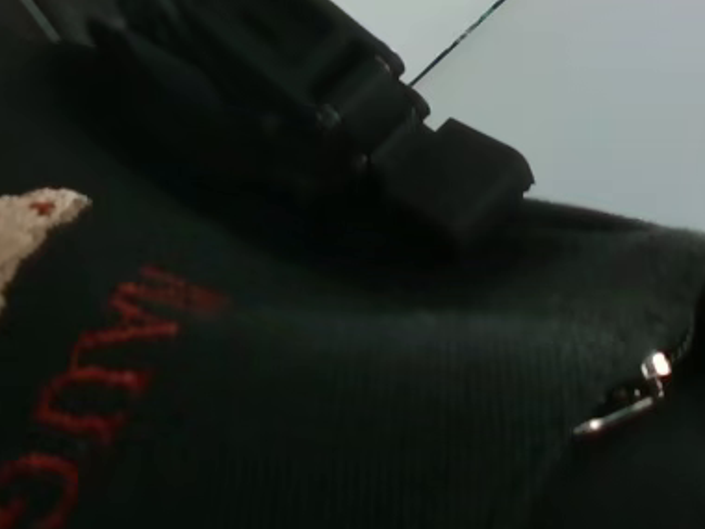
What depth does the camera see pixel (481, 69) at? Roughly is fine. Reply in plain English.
Pixel (481, 69) has a depth from the camera of 86 cm.
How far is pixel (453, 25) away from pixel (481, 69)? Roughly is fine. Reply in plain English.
Going straight from pixel (453, 25) to pixel (481, 69) covers 5 cm.
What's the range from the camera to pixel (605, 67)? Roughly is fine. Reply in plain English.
Pixel (605, 67) has a depth from the camera of 82 cm.
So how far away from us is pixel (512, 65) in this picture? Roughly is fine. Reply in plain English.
From the viewpoint of this photo, pixel (512, 65) is 85 cm away.
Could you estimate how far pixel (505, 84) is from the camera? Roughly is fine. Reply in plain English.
Pixel (505, 84) sits 85 cm from the camera.
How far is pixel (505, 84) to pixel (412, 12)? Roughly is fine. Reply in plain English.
Measured in 3D, the distance from pixel (505, 84) to pixel (412, 12) is 9 cm.
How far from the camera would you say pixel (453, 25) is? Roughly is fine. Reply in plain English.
The depth at pixel (453, 25) is 88 cm.
